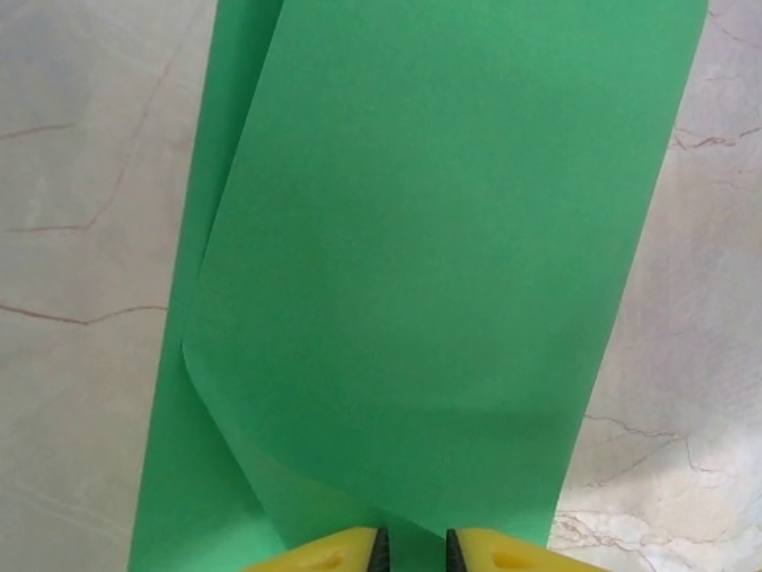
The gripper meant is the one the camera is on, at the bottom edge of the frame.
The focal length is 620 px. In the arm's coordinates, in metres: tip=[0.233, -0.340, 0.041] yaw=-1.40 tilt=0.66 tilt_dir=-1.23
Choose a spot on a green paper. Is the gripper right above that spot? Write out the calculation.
Green paper: at (395, 304)
Where the gripper would land: (341, 491)
Offset right in the image: about 0.012 m
Offset up in the image: about 0.032 m
Image right, in the arm's axes = (cos(yaw), sin(yaw)) = (cos(-1.40), sin(-1.40)) = (0.170, -0.985)
Image up, in the arm's axes = (-sin(yaw), cos(yaw)) = (0.985, 0.170)
Move = offset right * image right + offset up * image up = 0.012 * (0.170, -0.985) + 0.032 * (0.985, 0.170) = (0.034, -0.006) m
Goal = tip + move = (0.233, -0.340) + (0.034, -0.006) = (0.267, -0.346) m
Distance to move = sqrt(0.034^2 + (-0.006)^2) = 0.035 m
Lined up (within 0.02 m)? 0.035 >= 0.02, so no
